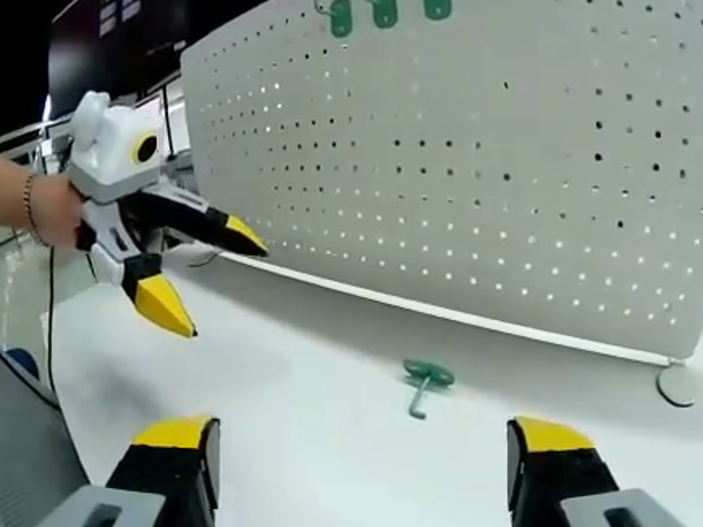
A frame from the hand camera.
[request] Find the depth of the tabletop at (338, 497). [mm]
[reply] around 180 millimetres
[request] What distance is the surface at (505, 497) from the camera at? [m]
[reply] around 0.161 metres
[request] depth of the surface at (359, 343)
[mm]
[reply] around 330 millimetres
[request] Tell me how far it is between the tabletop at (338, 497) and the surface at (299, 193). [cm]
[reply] around 33.1 centimetres
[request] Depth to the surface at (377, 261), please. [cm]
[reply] around 38.0 centimetres
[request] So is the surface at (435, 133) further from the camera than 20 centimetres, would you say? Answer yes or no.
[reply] yes
